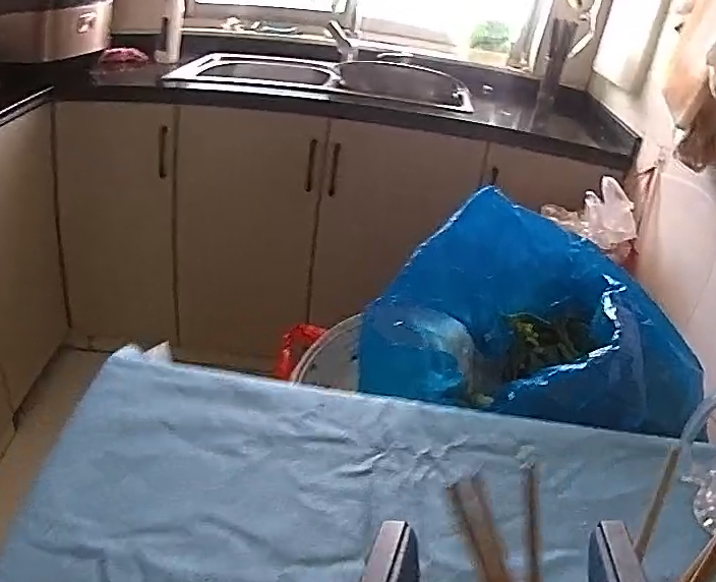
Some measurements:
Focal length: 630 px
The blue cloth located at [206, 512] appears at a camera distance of 46.2 cm.
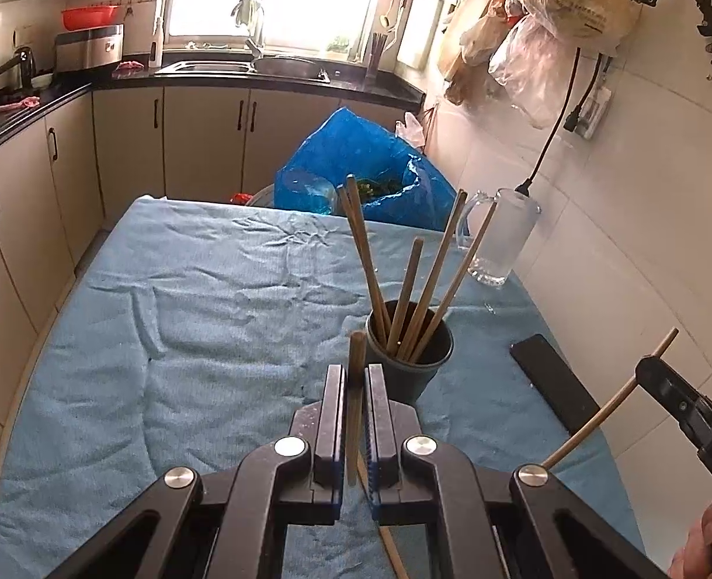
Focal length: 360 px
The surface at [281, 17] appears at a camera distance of 150.1 cm.
